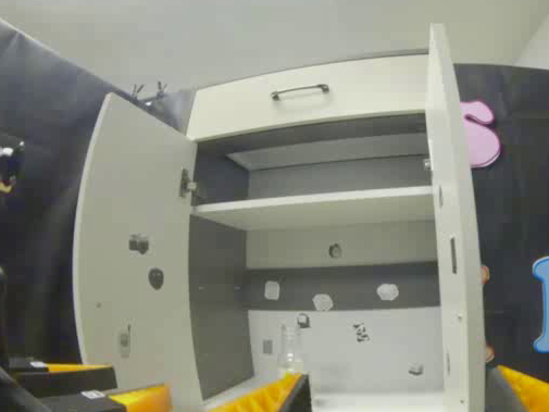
1. distance camera the bottle seen at 289,351
81.5 centimetres
2. distance camera the point at 295,116
65.2 centimetres
3. distance camera the point at 373,390
69.4 centimetres
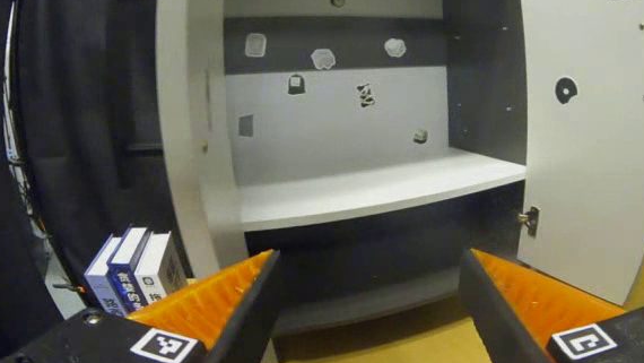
4. distance camera the cabinet seen at 372,25
66.4 centimetres
5. distance camera the shelves seen at 372,184
56.2 centimetres
6. distance camera the point at 529,171
53.3 centimetres
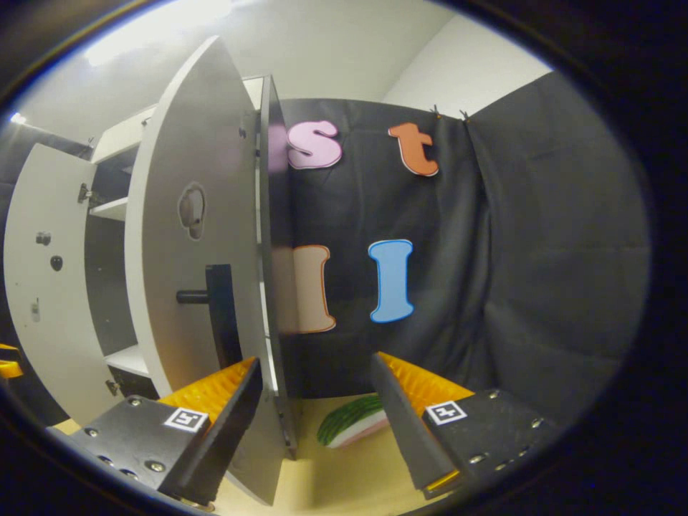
7. distance camera the toy watermelon slice seen at 350,421
48.6 centimetres
8. distance camera the point at 214,119
16.7 centimetres
9. distance camera the point at 360,203
73.5 centimetres
